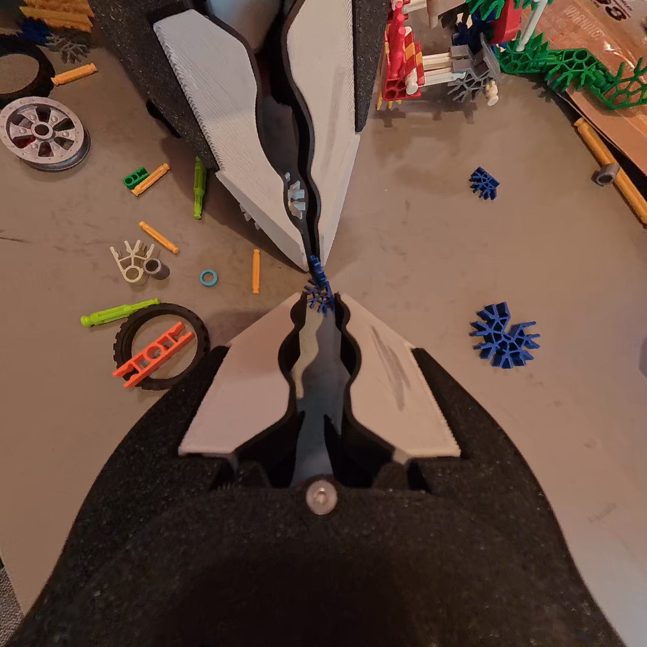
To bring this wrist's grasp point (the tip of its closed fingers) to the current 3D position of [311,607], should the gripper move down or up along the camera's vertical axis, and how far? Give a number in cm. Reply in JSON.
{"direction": "down", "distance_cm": 5.6}

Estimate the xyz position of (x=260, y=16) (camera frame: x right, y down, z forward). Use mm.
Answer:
(-24, -115, 102)

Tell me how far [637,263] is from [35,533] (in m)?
0.365

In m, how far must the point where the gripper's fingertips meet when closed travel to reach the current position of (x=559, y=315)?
0.144

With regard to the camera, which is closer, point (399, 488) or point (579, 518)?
point (399, 488)

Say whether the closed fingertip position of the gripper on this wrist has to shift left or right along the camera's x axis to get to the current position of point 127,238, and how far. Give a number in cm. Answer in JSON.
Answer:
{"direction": "left", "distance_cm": 11.0}

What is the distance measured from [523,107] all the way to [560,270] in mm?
119

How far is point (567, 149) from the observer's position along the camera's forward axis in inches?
7.30

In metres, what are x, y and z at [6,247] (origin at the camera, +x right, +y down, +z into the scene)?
(-0.171, -0.041, 0.146)

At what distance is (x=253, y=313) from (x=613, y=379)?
0.703ft

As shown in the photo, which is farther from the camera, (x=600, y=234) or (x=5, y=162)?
(x=600, y=234)

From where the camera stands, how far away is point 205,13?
0.086m

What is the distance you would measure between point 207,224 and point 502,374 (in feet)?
0.628

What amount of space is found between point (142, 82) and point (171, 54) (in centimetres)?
1.3

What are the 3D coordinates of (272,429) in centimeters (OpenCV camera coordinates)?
(-1.3, 2.6, 6.8)

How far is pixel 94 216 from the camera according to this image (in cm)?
15.3

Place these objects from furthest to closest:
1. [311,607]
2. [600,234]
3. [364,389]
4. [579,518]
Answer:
[600,234] > [579,518] > [364,389] > [311,607]

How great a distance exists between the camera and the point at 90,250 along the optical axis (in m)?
0.150

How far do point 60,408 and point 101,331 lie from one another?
0.042 meters

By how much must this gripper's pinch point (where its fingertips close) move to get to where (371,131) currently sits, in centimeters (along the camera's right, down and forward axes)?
(3.1, -11.0, 2.4)

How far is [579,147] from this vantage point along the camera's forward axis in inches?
7.33

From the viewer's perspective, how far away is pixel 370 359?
9.0cm

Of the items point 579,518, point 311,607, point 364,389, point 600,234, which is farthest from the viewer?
point 600,234

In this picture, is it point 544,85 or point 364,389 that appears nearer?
point 364,389

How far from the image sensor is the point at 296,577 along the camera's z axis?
4.2 cm

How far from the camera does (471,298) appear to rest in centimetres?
16.3

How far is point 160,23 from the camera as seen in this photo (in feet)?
0.266
